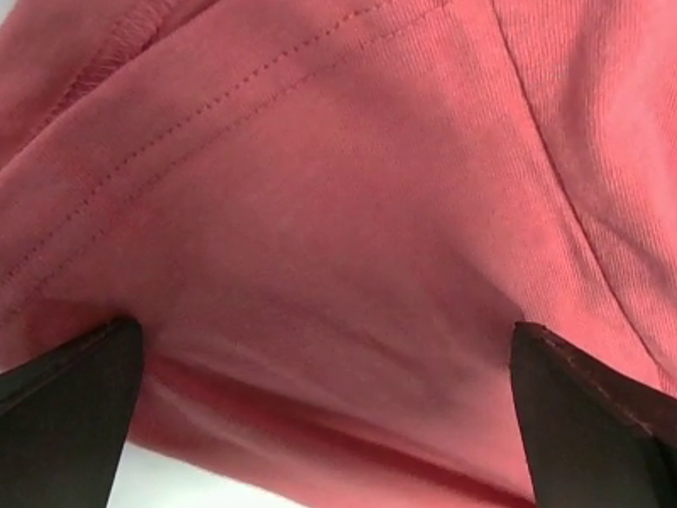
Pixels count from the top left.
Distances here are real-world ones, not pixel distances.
The vector from the spot at <241, 138> to the spot at <337, 24> has a length of 2.8 centimetres.
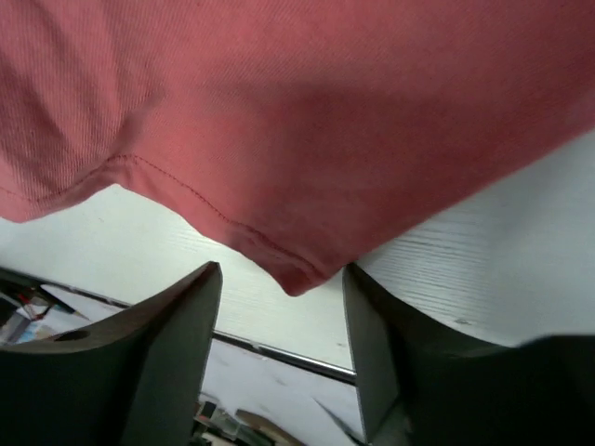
The vector from the spot at <51, 111> to the spot at <265, 78> has a length of 6.7 centimetres.
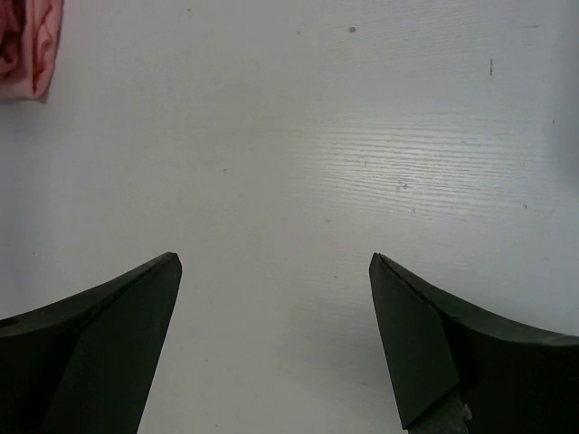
The vector from the spot at <94, 34> to the spot at <391, 68> has a length of 41.2 centimetres.
